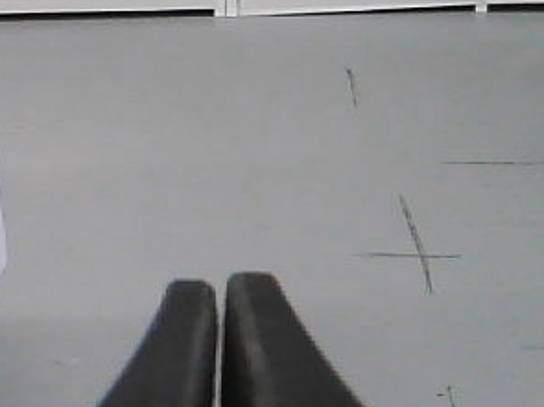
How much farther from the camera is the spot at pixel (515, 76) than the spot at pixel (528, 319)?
Approx. 1.01 metres
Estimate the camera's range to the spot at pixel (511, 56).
Approx. 2.86 metres
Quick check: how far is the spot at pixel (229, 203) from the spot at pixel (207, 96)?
Approx. 0.62 metres
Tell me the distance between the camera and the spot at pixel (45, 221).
Approx. 1.95 metres
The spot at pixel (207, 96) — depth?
Approx. 2.56 metres
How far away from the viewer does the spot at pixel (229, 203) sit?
Approx. 2.03 metres
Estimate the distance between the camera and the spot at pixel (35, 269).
Approx. 1.80 metres
